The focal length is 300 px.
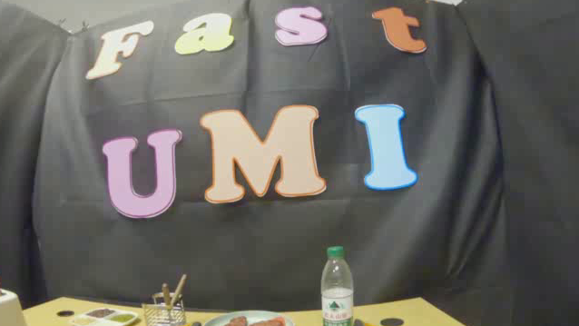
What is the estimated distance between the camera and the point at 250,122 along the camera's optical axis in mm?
984

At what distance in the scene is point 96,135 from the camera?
0.992m

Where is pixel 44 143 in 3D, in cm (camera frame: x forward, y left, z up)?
(93.2, 101.4, 15.5)

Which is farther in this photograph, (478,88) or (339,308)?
(478,88)

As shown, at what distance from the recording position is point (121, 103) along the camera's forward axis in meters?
1.023

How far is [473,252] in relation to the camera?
32.10 inches

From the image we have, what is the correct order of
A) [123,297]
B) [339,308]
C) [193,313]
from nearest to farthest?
[339,308] → [193,313] → [123,297]

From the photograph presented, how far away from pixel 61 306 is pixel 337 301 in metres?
0.867

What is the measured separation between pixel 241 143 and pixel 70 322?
0.827 m

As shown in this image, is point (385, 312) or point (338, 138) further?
point (338, 138)

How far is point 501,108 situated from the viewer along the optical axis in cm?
89.5

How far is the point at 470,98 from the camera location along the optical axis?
0.933 m

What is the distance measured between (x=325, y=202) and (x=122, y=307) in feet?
2.511

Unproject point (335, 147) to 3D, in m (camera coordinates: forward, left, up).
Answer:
(0.958, -0.147, 0.060)

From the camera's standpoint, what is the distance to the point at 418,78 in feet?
3.317

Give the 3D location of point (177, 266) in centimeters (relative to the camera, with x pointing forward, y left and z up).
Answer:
(87.2, 37.2, -37.8)

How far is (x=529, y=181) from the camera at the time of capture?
763 millimetres

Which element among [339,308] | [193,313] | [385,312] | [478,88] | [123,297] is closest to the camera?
[339,308]

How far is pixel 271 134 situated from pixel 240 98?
19.4cm

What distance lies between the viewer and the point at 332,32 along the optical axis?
1077 millimetres

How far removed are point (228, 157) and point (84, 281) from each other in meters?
0.754

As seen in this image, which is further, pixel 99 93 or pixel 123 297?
pixel 99 93

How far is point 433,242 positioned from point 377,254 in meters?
0.191
